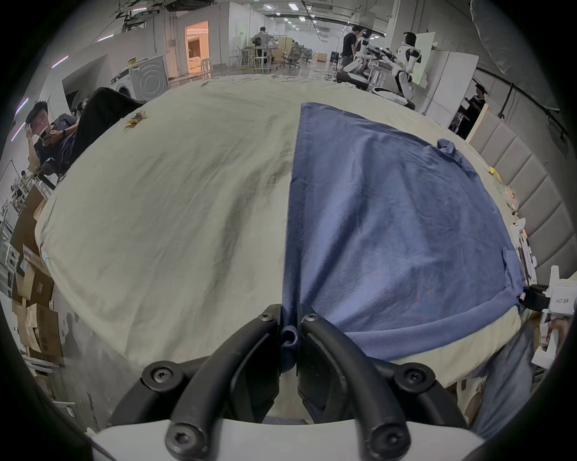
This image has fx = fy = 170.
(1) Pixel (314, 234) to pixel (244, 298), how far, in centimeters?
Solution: 8.4 cm.
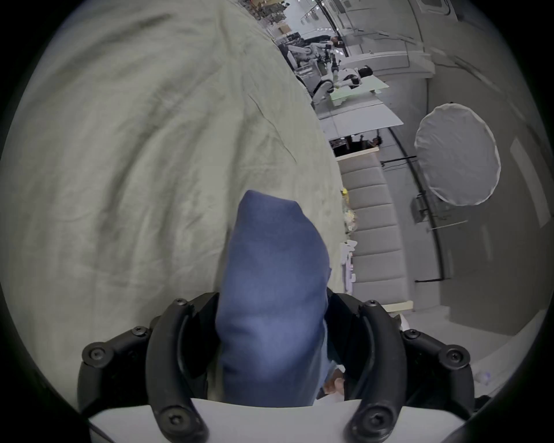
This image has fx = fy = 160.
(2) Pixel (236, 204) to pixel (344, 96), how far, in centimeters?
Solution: 408.3 cm.
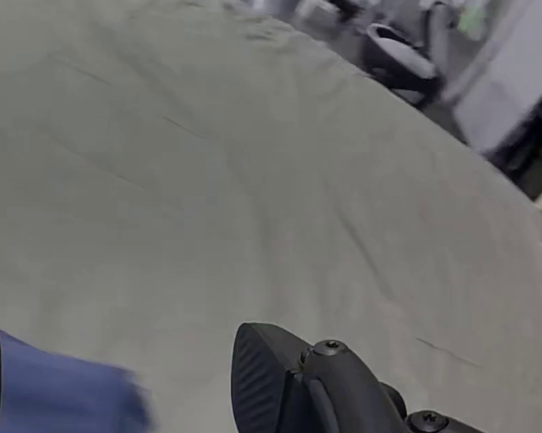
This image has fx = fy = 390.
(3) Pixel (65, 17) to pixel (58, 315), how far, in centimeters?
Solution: 45.1 cm.
